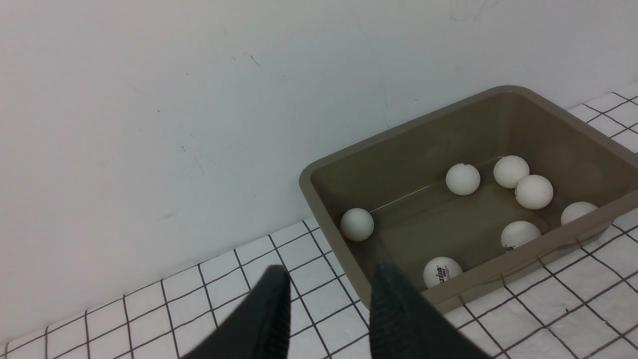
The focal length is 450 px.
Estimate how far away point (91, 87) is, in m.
0.41
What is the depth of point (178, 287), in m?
0.55
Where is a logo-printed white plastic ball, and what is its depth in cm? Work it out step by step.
Position in the image: (441, 269)
Edge pixels: (423, 277), (456, 261)
Size in the image = √((456 - 423)² + (277 - 261)²) = 37 px
Actual size ≈ 3.6 cm
Depth = focal length · actual size / size in the image = 450 · 3.6 / 37 = 43.8 cm
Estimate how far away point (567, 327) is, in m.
0.42
